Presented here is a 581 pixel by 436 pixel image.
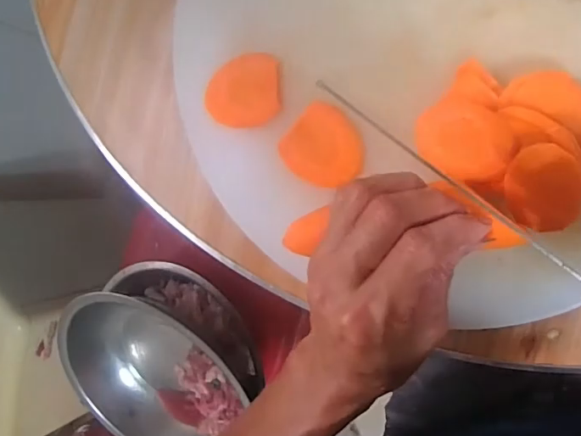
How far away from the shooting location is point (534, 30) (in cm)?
28.6

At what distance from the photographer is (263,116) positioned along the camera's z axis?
348mm

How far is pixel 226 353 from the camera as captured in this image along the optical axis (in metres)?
0.644

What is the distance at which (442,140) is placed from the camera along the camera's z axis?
29.7 cm

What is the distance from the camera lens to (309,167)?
34.0 cm

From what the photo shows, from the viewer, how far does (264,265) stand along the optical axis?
0.383 meters

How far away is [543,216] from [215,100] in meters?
0.233

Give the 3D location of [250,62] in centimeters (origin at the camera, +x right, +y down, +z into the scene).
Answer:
(-3.1, -10.5, 35.3)

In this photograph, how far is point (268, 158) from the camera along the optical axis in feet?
1.156

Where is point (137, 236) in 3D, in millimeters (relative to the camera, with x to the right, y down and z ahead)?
(-233, 32, 763)

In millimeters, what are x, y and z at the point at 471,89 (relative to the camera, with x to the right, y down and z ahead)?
(105, -76, 288)

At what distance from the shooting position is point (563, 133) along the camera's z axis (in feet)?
0.858

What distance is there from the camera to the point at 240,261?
15.66 inches
